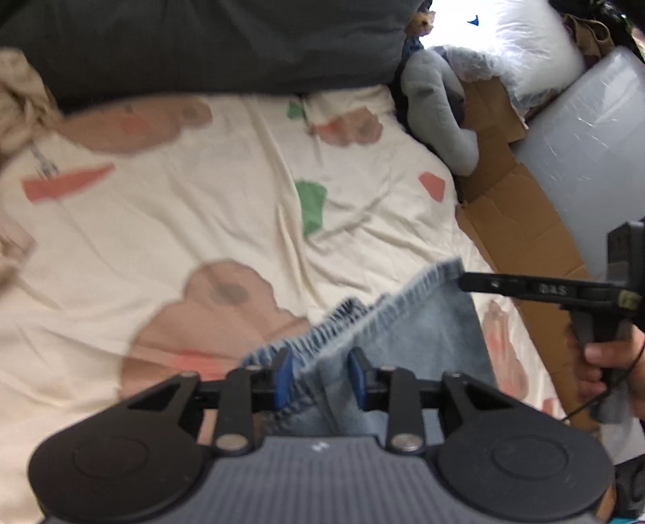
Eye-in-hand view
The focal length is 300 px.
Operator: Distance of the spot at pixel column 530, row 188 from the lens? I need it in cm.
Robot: Roughly 54.7 centimeters
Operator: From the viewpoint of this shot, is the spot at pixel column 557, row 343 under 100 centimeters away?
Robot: Yes
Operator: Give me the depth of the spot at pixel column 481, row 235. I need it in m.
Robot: Roughly 0.664 meters
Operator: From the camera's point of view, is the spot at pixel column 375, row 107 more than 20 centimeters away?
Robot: Yes
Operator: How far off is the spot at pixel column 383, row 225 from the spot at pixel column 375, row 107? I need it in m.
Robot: Roughly 0.240 meters
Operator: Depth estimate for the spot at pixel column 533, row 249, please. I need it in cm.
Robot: Roughly 57.3 centimeters
